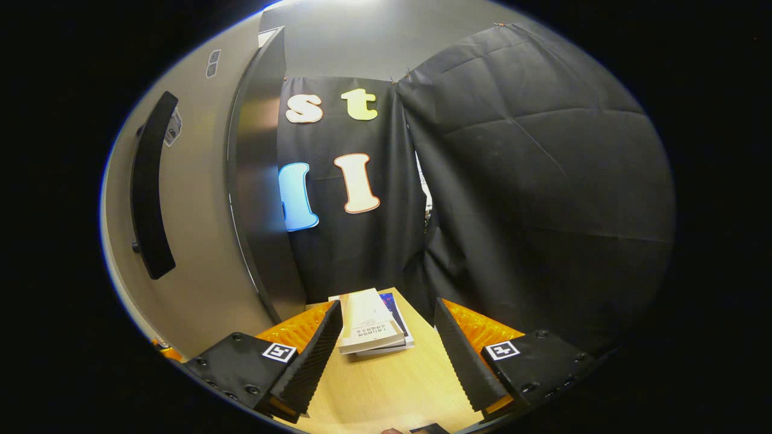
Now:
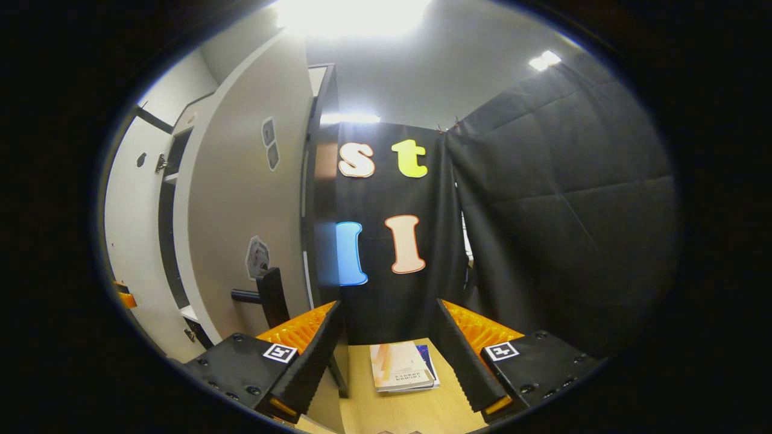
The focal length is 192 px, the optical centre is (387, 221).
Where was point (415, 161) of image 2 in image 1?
[365, 106]
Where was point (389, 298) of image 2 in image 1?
[343, 239]
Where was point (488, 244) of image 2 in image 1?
[444, 177]
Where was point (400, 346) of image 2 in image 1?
[361, 295]
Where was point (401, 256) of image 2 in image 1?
[353, 195]
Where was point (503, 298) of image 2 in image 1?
[466, 232]
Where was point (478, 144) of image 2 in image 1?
[428, 87]
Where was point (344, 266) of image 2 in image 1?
[291, 209]
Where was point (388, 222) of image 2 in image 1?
[337, 161]
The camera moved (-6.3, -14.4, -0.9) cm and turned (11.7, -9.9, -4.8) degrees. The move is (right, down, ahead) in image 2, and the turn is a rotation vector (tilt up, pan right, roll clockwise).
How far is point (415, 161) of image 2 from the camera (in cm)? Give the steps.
In image 1: (365, 106)
Lens distortion: too large to triangulate
Depth ≈ 99.3 cm
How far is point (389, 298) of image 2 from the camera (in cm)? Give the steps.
In image 1: (343, 239)
Lens distortion: too large to triangulate
Depth ≈ 82.6 cm
